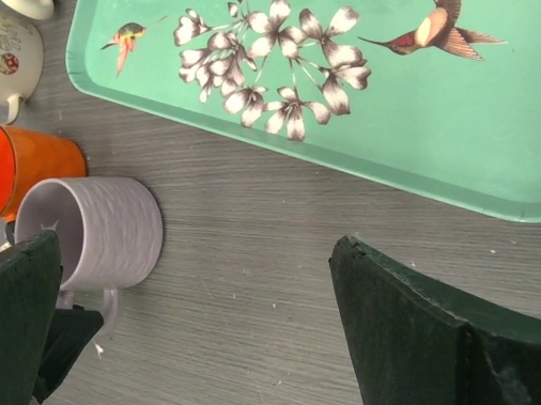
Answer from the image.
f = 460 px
quick one: gripper goes right, does it move toward the tray at pixel (507, 134)?

yes

If the camera-carrying gripper advances 8 centimetres, do the fingertips travel past the point even with the tray at pixel (507, 134)?

no

